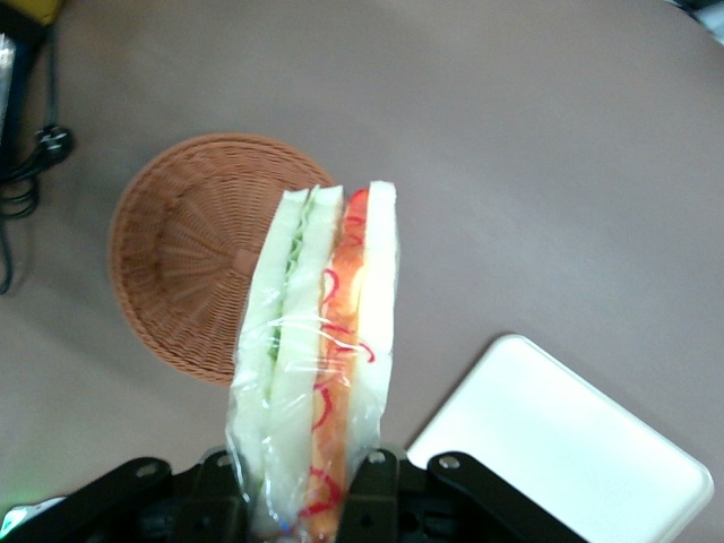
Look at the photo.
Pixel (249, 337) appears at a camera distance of 14.1 cm.
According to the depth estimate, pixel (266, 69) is 52.5 cm from the camera.
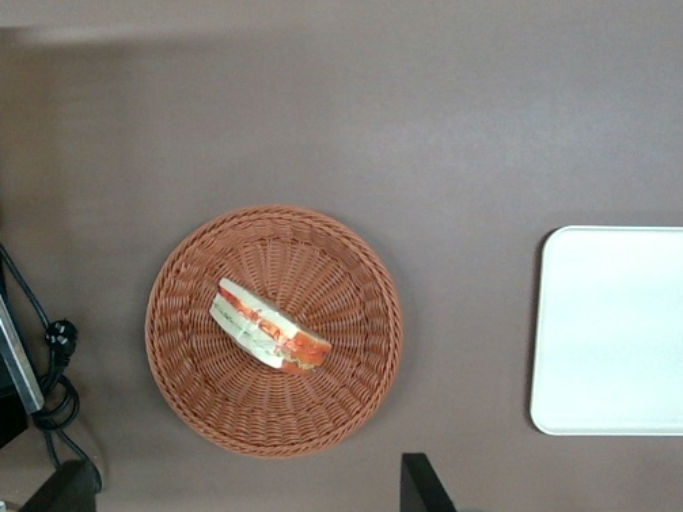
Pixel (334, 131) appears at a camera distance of 63.5 cm.
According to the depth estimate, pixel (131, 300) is 63.6 cm from the camera.
